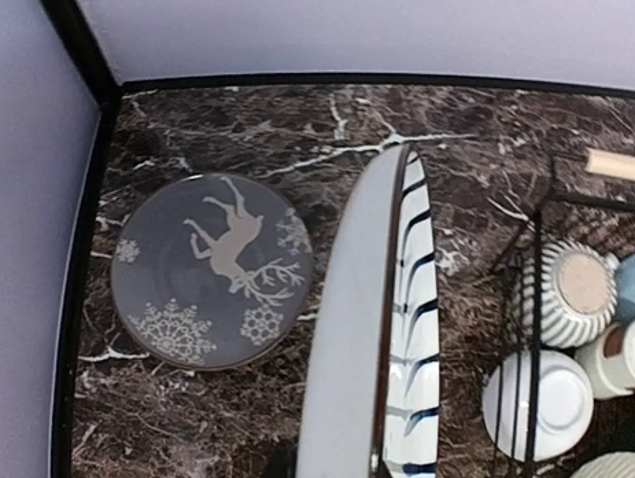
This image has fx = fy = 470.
what is distance of the surface at (162, 146) to the camera
Use centimetres. -> Its depth is about 54.3 centimetres.
What's the z-distance of the surface at (628, 467) from the camera? Use centimetres. -> Approximately 26.0 centimetres.
Taking 70 centimetres as the threshold, is the surface at (132, 157) beyond it from the camera? -> no
How far is the surface at (591, 57) from me, looking through this camera? Use centimetres. -> The surface at (591, 57) sits about 54.9 centimetres away.
Is the surface at (203, 285) more in the foreground than the surface at (458, 66)? -> yes
I want to know how far the surface at (162, 146) is from the surface at (458, 66). Use centimetres. -> Just about 40.1 centimetres.
How far away does the surface at (52, 294) sit from the point where this was shot? Use centimetres. -> I'd estimate 49.2 centimetres.
Distance of the surface at (628, 467) relative to the surface at (132, 157)? Use centimetres. -> I'd say 59.0 centimetres.
